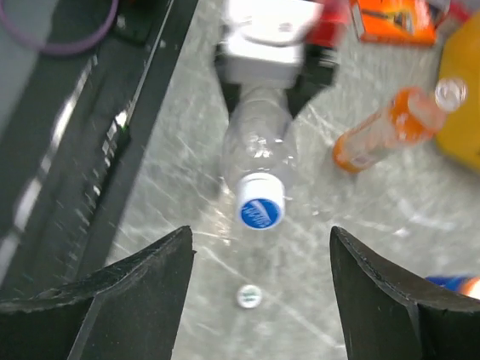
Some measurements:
* **nearer item, the bottle at 415,115 vs the orange razor box at 385,17:** The bottle.
* **width of the bottle at 415,115 in scene:** 0.056 m.
* **measured distance the bottle at 415,115 to the orange razor box at 385,17:** 0.357 m.
